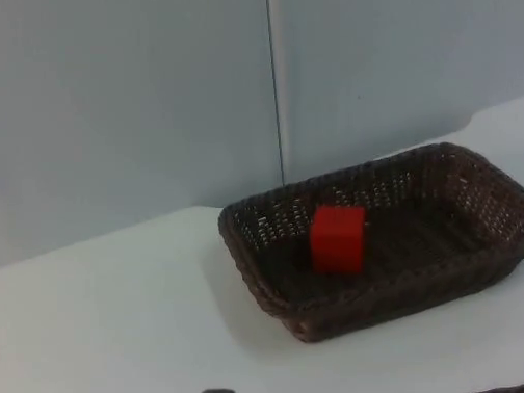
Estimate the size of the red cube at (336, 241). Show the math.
Real span: about 6.6 cm
Edges: (336, 273), (337, 207)
Span in pixels = sqrt((337 - 336)^2 + (273 - 207)^2) = 66 px
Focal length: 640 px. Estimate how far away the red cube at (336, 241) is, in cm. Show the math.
Depth = focal length * real span / span in pixels = 640 * 6.6 / 66 = 64.0 cm
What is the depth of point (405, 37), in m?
0.777
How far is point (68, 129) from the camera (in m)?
0.701
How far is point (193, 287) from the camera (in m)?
0.699
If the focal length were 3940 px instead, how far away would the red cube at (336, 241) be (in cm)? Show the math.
Depth = focal length * real span / span in pixels = 3940 * 6.6 / 66 = 394.0 cm
